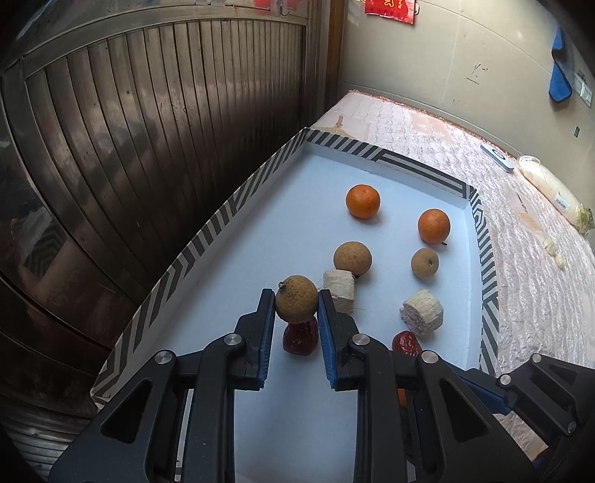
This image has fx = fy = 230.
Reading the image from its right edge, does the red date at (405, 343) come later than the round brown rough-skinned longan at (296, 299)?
No

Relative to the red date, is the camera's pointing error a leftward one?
Yes

